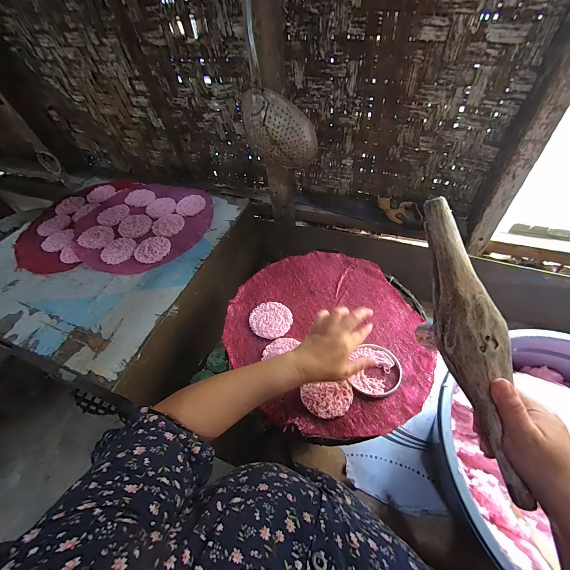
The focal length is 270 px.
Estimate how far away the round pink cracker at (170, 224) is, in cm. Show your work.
Edges: (152, 225), (184, 225)
Actual size: about 8.2 cm
Size in the image = 184 - 152 = 32 px
Depth = focal length * actual size / size in the image = 270 * 8.2 / 32 = 69.2 cm
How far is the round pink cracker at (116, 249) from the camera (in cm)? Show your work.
Edges: (100, 259), (136, 243)
Actual size: about 9.4 cm
Size in the image = sqrt((136 - 100)^2 + (259 - 243)^2) = 39 px
Depth = focal length * actual size / size in the image = 270 * 9.4 / 39 = 65.1 cm
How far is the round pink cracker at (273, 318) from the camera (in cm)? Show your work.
Edges: (248, 320), (293, 320)
Actual size: about 8.7 cm
Size in the image = 293 - 248 = 45 px
Depth = focal length * actual size / size in the image = 270 * 8.7 / 45 = 52.2 cm
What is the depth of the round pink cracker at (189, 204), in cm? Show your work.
Edges: (175, 212), (205, 200)
Actual size: about 8.6 cm
Size in the image = sqrt((205 - 175)^2 + (212 - 200)^2) = 32 px
Depth = focal length * actual size / size in the image = 270 * 8.6 / 32 = 72.6 cm
